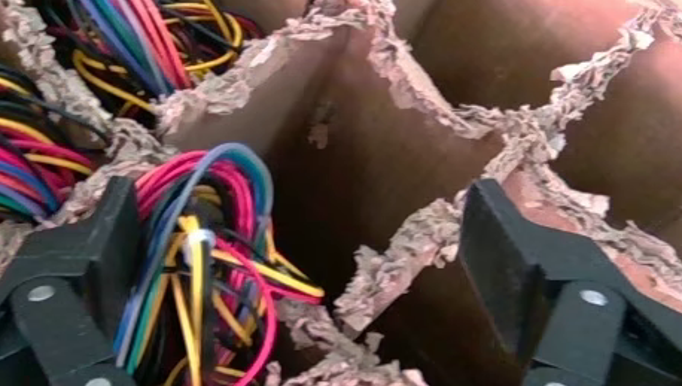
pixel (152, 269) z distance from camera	14.7 cm
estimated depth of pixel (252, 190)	17.0 cm
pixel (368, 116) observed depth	24.0 cm
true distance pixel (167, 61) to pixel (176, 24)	3.0 cm
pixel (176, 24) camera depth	22.0 cm
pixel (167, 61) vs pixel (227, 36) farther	pixel (227, 36)
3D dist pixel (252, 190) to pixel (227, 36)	8.5 cm
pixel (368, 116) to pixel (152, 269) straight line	11.6 cm
